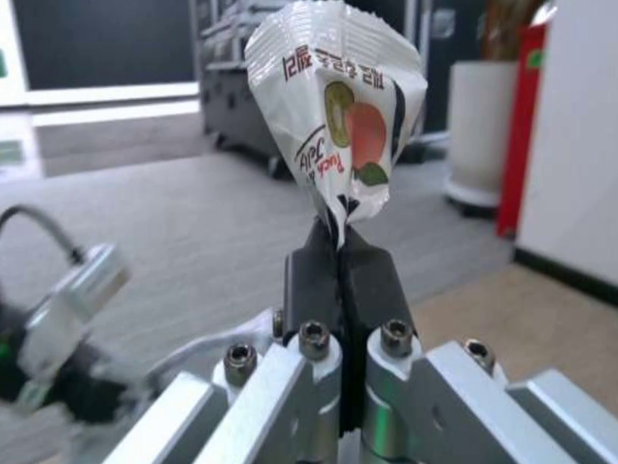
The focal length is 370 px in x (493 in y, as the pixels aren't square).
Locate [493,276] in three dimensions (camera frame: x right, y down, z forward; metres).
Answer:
(0.562, 0.101, 1.132)

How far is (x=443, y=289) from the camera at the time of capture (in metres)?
1.069

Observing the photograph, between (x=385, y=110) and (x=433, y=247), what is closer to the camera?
(x=385, y=110)

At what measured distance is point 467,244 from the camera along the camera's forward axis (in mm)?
1348

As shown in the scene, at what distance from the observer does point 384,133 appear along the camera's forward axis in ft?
0.436

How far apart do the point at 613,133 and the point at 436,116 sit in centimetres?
149.5

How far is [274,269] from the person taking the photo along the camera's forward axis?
3.962 feet

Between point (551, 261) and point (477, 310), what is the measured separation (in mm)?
344

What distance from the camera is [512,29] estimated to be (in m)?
1.510

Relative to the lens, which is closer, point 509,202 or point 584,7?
point 584,7

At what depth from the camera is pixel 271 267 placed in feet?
3.998

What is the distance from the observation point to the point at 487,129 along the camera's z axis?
1488 millimetres

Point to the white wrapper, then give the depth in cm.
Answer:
[339, 99], 12.7 cm

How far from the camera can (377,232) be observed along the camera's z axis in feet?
4.684

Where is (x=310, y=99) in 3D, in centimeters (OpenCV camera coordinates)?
(0.0, -3.4, 12.5)

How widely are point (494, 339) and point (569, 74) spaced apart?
2.031ft

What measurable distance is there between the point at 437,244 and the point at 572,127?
0.478 meters

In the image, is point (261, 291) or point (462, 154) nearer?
point (261, 291)
